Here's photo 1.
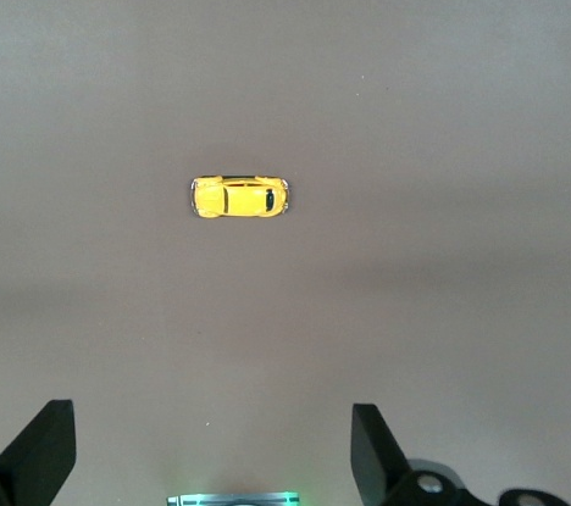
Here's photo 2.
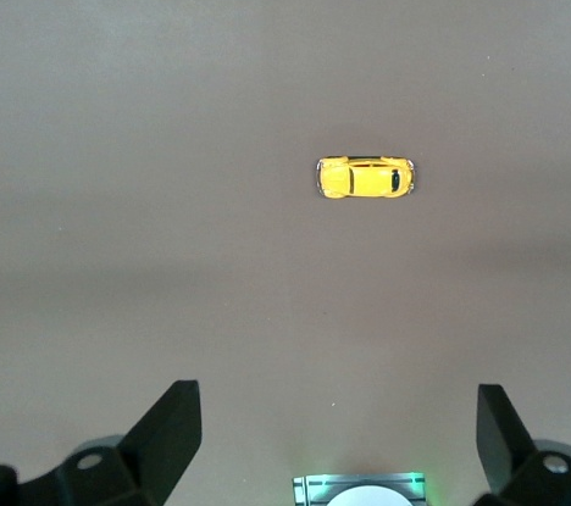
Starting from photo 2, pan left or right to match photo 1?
Right.
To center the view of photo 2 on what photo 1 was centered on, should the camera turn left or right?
Right.
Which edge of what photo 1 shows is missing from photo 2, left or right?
Right.
